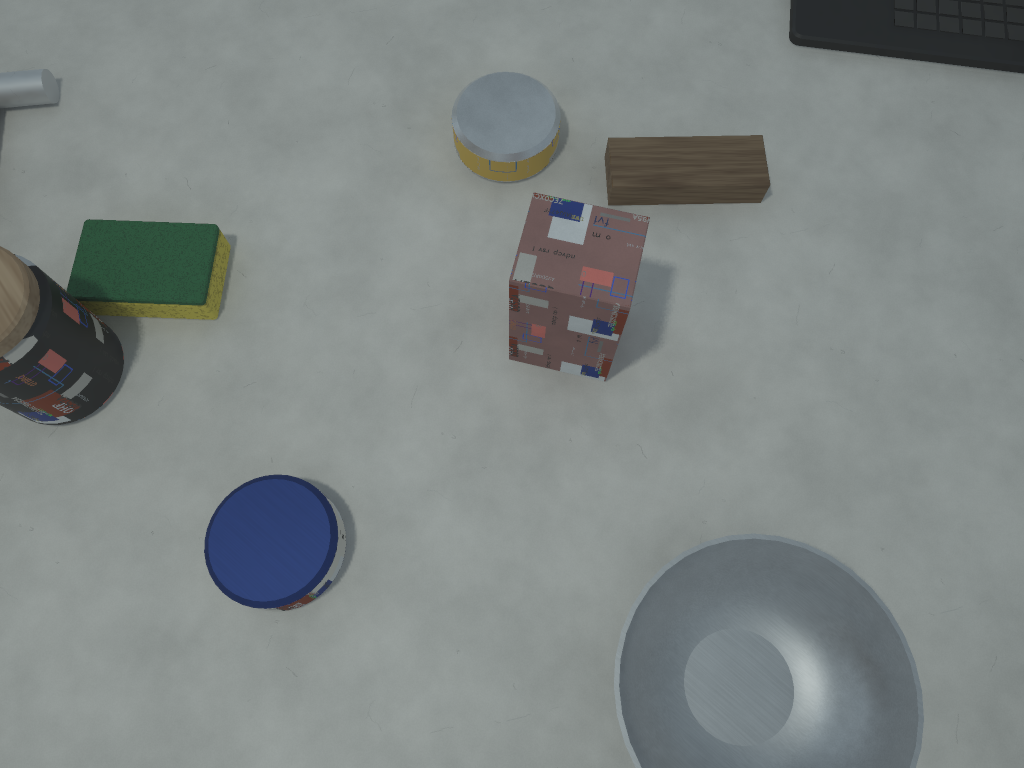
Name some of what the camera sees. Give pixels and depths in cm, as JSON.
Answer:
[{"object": "bowl", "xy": [765, 664], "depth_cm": 50.2}, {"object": "box", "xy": [573, 285], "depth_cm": 45.6}]

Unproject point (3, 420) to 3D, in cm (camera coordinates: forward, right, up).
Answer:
(55.9, -36.3, -2.6)

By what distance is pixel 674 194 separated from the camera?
60.7 cm

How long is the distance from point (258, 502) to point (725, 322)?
355 millimetres

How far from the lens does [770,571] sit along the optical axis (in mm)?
497

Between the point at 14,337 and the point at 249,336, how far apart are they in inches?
6.18

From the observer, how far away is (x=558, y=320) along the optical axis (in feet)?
1.613

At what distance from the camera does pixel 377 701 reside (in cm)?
49.7

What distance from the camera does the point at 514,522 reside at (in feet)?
1.758

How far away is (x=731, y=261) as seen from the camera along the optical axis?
1.982 feet

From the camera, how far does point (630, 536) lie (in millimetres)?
533

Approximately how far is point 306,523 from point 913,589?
40.2 centimetres

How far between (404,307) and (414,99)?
7.52 inches

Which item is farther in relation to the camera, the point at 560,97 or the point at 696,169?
the point at 560,97

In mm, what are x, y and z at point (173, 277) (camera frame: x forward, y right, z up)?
(563, -243, 76)

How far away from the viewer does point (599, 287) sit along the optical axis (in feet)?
1.495

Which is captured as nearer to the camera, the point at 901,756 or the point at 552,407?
the point at 901,756

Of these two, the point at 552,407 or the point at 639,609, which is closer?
the point at 639,609
